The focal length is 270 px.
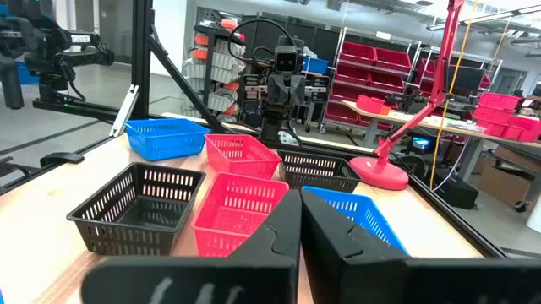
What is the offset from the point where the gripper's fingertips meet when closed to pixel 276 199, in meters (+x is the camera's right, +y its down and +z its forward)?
(-0.003, 0.054, 0.318)

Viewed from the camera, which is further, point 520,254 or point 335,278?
point 520,254

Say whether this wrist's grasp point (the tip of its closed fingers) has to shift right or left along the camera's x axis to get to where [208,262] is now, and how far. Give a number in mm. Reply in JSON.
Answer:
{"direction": "left", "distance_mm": 19}

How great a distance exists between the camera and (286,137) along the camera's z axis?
0.792 meters

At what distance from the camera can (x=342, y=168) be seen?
0.589 metres

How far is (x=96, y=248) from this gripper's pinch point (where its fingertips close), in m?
0.284

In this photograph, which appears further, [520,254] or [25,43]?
[520,254]

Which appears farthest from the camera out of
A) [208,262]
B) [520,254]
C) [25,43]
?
[520,254]

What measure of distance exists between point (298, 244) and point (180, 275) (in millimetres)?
34

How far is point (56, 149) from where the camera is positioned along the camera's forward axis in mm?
2372

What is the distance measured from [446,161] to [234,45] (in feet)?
9.844

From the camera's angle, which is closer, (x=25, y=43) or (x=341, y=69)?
(x=25, y=43)

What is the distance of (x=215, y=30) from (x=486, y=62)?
4.299 m

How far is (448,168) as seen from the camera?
3328mm

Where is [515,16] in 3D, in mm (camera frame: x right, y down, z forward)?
(3653, -2054, 4094)

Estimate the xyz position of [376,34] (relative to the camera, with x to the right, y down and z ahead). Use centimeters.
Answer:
(156.6, -178.4, 409.4)

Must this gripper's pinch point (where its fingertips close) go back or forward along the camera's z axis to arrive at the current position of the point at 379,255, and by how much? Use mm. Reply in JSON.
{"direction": "back", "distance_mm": 51}

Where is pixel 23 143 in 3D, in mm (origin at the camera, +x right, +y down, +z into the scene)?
(-2188, -78, 2383)

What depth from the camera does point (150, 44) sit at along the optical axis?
66.7cm

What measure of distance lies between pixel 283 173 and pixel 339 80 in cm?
377.9

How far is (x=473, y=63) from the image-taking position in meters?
4.360

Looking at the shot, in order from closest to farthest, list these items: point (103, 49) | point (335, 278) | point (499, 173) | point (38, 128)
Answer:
1. point (335, 278)
2. point (103, 49)
3. point (38, 128)
4. point (499, 173)

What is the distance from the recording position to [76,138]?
104.68 inches

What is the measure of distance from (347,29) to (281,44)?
3.863m

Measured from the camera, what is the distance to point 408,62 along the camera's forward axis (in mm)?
3943

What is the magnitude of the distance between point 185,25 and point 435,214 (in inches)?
181.34

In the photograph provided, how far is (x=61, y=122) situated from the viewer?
3.014 meters
